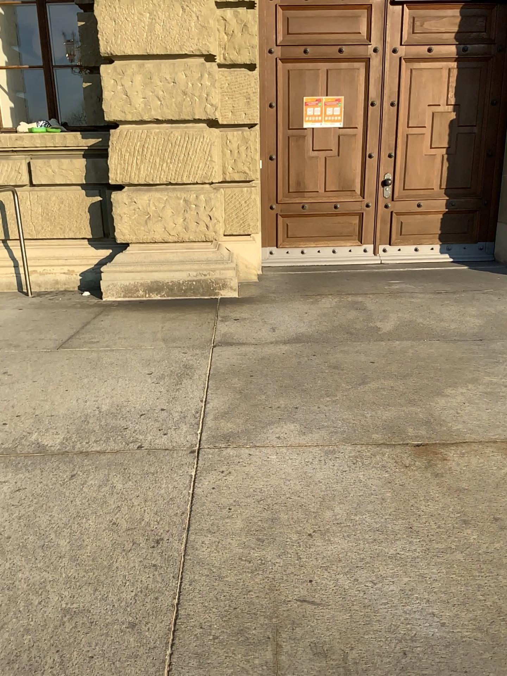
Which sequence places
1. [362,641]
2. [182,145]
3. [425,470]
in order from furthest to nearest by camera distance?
[182,145] > [425,470] > [362,641]

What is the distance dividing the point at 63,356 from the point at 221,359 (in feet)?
3.34

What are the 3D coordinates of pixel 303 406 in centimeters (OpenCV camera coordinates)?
(26, 38, 279)

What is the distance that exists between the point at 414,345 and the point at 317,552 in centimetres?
217

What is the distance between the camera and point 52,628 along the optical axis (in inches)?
58.9

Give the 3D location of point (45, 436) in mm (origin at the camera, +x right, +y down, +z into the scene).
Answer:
(-946, 479, 2559)

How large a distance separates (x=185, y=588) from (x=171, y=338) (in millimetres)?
2398

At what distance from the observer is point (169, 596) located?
159 cm

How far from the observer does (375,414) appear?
2697 millimetres

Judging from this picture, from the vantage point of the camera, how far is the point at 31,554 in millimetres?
1777

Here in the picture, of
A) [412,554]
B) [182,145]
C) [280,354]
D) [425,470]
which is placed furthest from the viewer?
[182,145]

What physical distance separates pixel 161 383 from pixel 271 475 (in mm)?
1127

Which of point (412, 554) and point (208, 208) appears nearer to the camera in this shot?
point (412, 554)

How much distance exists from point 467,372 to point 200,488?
1812 millimetres

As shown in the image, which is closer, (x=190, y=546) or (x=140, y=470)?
(x=190, y=546)

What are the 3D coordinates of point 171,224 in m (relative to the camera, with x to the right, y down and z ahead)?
(-0.71, -0.94, 4.97)

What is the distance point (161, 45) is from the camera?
15.1ft

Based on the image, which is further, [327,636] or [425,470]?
[425,470]

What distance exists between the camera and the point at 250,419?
2.66 metres

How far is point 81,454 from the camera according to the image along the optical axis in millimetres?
2391

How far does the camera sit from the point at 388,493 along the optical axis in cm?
206

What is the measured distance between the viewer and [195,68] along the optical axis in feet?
15.4

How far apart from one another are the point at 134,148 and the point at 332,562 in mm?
4053
